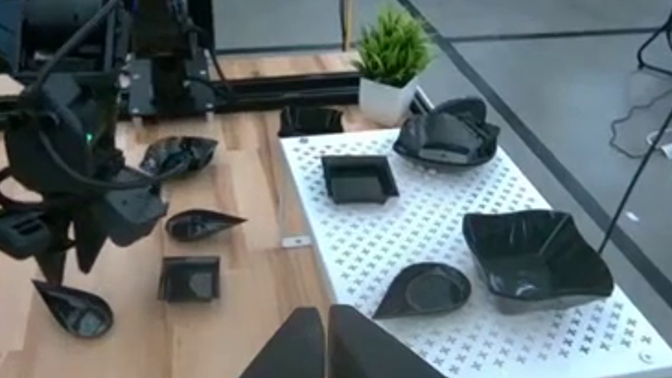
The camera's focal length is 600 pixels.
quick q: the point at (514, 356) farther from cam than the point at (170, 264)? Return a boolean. False
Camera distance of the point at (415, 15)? Around 3.574m.
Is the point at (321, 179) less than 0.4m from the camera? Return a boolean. False
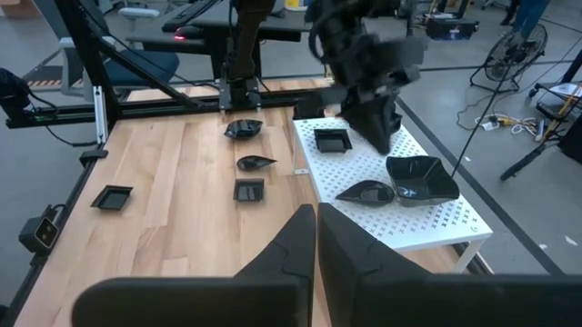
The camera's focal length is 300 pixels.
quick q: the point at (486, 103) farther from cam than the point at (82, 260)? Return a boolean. True
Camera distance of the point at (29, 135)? Around 0.873m.
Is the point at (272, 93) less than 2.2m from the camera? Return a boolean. True
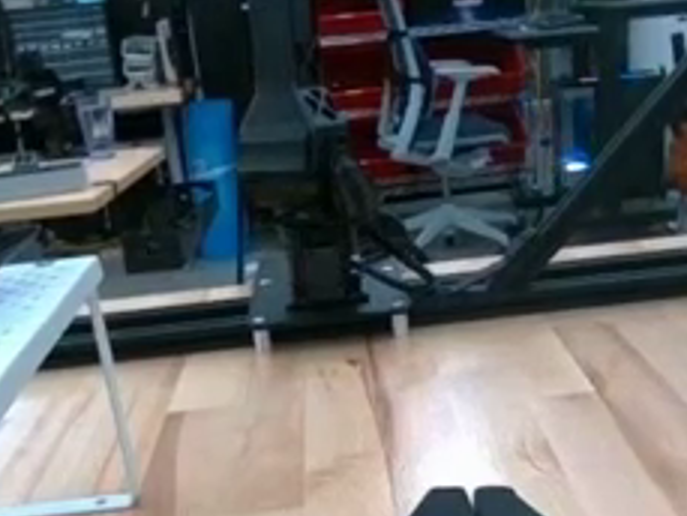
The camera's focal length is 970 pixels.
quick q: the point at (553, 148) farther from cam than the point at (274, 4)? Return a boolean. True
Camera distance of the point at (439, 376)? Around 0.648m.
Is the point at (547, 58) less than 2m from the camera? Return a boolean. False
